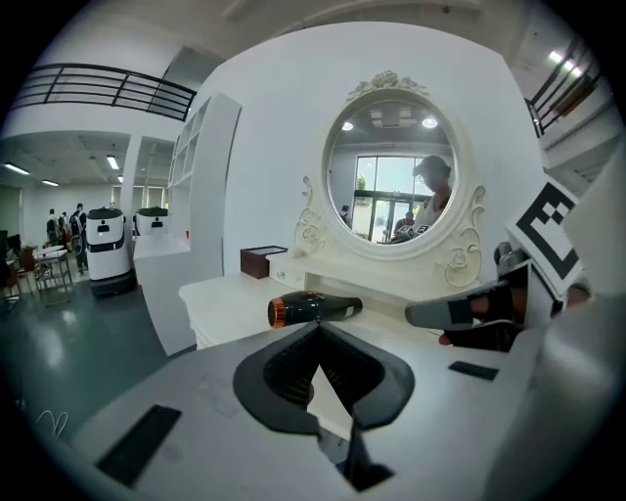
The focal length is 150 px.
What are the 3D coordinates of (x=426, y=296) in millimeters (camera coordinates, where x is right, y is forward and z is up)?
(279, 313, -118)

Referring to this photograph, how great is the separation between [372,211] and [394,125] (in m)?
0.33

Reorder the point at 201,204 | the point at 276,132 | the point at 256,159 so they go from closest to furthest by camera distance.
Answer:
the point at 276,132 < the point at 256,159 < the point at 201,204

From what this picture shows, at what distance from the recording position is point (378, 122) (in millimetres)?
420

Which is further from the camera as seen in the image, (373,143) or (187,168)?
(187,168)

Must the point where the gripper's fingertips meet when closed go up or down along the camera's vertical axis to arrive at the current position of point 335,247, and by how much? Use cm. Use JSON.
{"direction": "up", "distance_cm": 6.5}

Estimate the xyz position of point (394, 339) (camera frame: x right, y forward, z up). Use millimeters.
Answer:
(178, 284, -202)

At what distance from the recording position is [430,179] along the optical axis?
36.9cm

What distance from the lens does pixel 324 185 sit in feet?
1.70

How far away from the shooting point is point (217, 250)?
3.207 ft

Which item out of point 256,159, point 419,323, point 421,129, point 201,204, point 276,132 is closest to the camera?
point 419,323

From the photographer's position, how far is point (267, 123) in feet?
2.23

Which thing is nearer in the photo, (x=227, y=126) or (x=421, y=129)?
(x=421, y=129)

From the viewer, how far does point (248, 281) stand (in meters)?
0.51

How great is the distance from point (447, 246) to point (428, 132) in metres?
0.38

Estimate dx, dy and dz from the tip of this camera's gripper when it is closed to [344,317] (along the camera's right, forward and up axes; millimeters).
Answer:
(60, 219, -106)

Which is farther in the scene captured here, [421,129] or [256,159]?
[256,159]

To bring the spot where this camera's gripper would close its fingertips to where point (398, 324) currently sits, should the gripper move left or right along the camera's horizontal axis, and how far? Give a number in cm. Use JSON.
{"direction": "right", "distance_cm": 20.8}

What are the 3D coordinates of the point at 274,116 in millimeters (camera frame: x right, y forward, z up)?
(-236, 650, 755)

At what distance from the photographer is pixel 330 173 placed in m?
0.53

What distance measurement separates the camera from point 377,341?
0.28m

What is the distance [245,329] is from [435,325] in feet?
1.09

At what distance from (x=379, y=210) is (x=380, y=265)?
0.18 meters

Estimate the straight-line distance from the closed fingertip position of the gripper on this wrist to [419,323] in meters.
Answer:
0.09

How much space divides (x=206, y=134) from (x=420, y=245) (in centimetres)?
130.5

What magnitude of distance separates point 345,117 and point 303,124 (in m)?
0.22

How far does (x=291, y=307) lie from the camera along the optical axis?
0.25m
